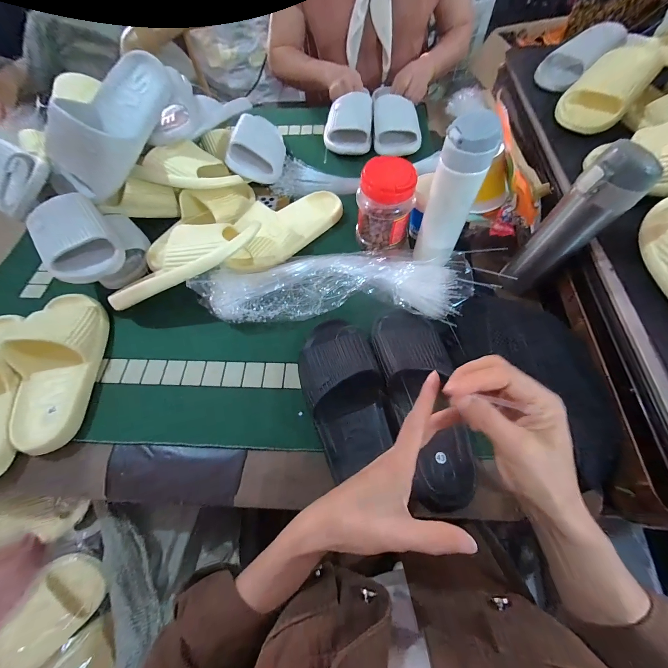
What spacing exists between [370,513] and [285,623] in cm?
10.8

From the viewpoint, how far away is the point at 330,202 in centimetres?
58.8

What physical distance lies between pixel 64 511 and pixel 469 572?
589mm

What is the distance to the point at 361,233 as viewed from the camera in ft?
1.762

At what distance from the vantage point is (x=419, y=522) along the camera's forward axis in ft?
0.702

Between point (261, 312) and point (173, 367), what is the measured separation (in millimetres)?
160

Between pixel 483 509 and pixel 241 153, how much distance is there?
700mm

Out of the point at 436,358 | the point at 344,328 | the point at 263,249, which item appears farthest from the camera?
the point at 263,249

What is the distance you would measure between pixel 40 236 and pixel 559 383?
79.4 centimetres

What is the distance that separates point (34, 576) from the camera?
1.333ft

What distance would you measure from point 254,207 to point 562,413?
1.792 ft

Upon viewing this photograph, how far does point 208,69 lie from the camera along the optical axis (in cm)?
207.4

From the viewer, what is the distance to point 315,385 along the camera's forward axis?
15.10 inches

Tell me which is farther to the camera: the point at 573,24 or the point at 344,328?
the point at 573,24

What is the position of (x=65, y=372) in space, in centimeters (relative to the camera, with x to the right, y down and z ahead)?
(-40.1, 5.8, 43.6)

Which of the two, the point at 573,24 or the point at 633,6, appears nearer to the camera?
the point at 633,6

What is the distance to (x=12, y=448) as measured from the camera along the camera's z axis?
38.4 centimetres

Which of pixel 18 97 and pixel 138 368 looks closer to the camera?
pixel 138 368

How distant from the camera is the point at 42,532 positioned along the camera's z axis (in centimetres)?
45.6

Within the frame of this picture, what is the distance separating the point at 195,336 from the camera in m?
0.481

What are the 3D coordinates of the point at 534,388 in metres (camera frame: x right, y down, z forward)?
(0.146, 0.040, 0.212)

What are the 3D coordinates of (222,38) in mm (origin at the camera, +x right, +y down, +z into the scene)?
(-758, -2012, 1990)

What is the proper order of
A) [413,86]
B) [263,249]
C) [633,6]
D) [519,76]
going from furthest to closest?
[633,6], [413,86], [519,76], [263,249]
